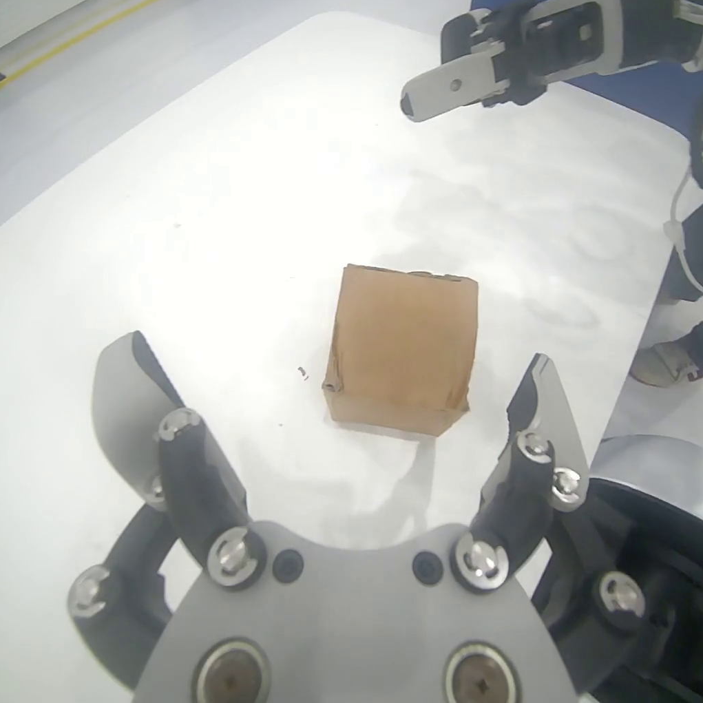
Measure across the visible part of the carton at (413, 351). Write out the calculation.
Actual size ≈ 7.4 cm
Edge pixels: (331, 341), (473, 360)
Size in the image = √((473 - 331)² + (360 - 341)²) = 143 px
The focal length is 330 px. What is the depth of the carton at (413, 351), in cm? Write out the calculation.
Distance from the camera = focal length · actual size / size in the image = 330 · 7.4 / 143 = 17.1 cm
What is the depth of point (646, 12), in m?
0.139
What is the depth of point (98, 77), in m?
1.621
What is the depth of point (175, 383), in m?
0.265
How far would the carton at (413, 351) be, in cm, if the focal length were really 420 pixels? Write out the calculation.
Distance from the camera = focal length · actual size / size in the image = 420 · 7.4 / 143 = 21.7 cm
